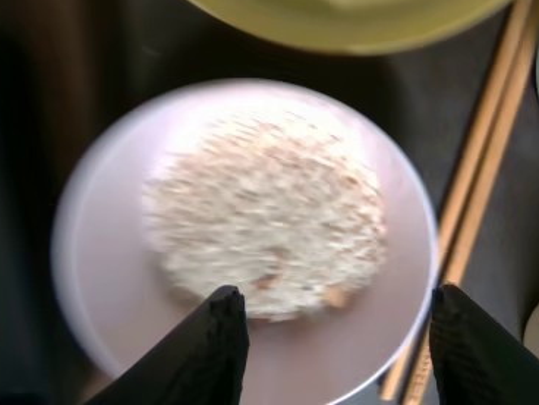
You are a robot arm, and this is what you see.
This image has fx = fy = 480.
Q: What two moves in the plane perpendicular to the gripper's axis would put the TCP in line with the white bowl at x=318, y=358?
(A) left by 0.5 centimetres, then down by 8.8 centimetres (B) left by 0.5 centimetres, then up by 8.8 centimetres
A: A
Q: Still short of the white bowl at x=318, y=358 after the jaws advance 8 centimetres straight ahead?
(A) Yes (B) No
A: B
